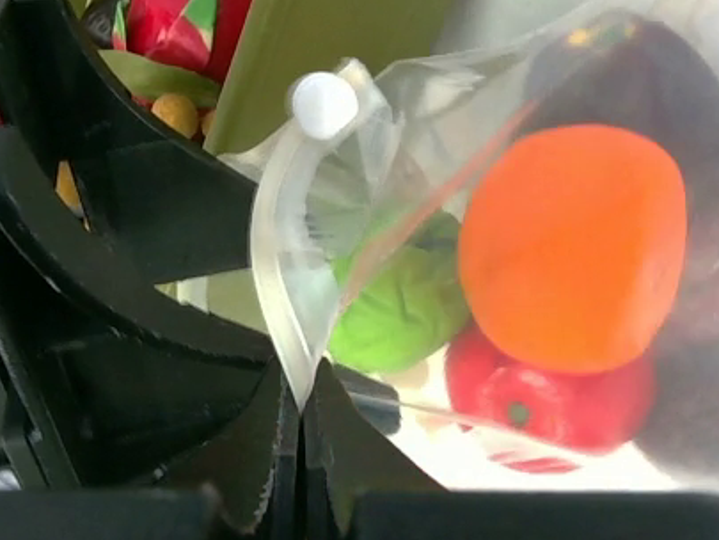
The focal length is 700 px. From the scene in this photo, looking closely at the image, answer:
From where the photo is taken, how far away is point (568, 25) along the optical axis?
0.34 metres

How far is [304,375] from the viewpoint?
126mm

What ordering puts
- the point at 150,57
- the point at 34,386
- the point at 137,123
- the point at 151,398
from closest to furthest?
the point at 34,386, the point at 151,398, the point at 137,123, the point at 150,57

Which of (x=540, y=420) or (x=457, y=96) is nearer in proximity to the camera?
(x=540, y=420)

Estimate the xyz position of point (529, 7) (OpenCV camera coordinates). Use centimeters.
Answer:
(8.6, -13.3, 35.9)

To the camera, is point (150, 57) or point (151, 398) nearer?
point (151, 398)

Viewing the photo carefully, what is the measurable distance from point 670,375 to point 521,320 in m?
0.08

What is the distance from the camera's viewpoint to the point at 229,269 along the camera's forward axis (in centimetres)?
24.2

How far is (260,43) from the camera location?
25.3 centimetres

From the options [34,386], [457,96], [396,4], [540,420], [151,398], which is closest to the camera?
[34,386]

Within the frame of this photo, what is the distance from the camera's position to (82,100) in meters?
0.20

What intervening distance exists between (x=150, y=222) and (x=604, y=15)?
0.24 meters

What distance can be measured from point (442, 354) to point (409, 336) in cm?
1.4

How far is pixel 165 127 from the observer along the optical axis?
0.708 ft

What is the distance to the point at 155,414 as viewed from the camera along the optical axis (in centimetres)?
15.3

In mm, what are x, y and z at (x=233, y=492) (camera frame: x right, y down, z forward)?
(-14, 25, 76)

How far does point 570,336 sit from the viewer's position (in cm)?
25.6

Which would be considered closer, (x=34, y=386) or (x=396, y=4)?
(x=34, y=386)

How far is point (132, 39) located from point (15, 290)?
289 millimetres

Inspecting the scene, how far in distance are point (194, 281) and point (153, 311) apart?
13.0 cm

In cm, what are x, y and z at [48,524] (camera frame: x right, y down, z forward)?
(-1.5, 1.2, 3.2)

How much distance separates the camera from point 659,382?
287 mm
